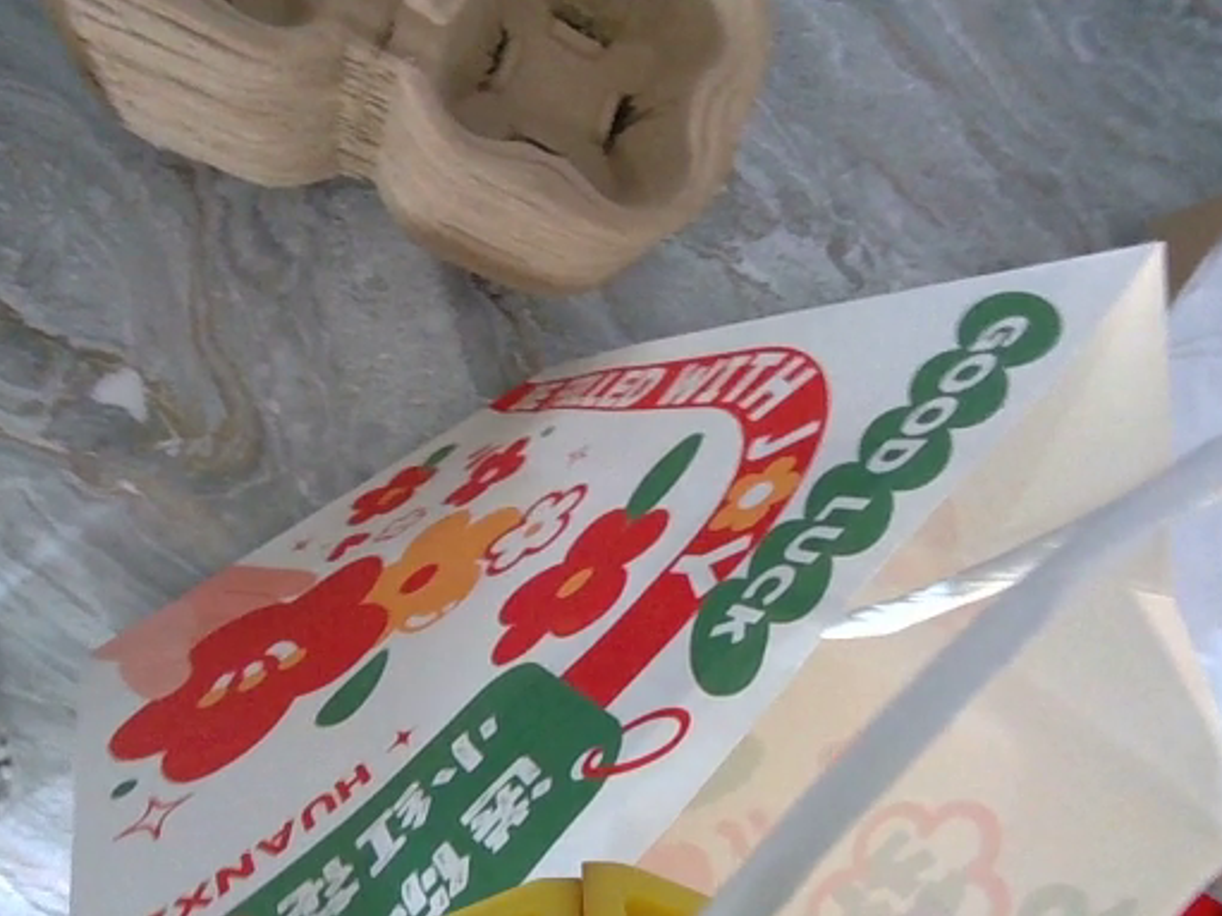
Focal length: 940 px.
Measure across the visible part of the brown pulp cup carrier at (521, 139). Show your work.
Physical size ≈ 20.0 cm
Opposite edges: (147, 139), (737, 139)
Size in the image = 737 - 147 = 590 px
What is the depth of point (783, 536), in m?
0.145
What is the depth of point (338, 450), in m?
0.384
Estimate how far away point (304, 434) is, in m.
0.381
